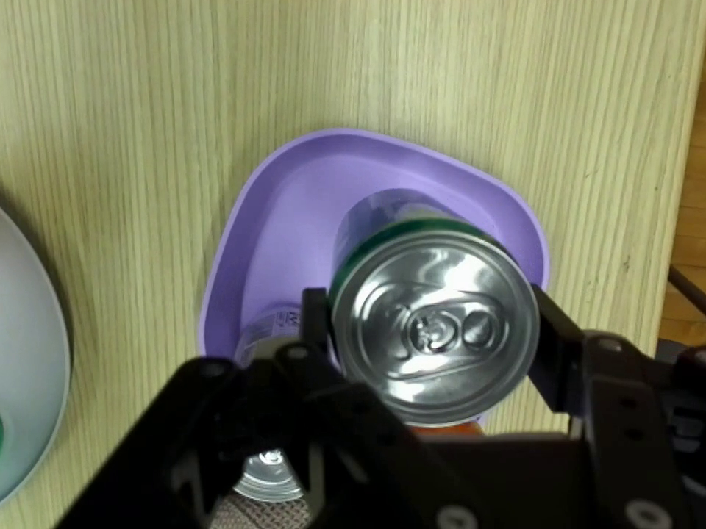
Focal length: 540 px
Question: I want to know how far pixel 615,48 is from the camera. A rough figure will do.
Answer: ~32 cm

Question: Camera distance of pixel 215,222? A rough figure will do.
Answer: ~32 cm

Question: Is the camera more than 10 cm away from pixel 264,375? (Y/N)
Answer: Y

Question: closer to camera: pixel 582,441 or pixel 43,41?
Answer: pixel 582,441

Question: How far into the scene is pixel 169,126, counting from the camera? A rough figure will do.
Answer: ~30 cm

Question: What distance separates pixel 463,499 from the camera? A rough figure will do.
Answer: ~8 cm

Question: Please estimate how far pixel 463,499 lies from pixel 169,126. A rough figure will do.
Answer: ~28 cm

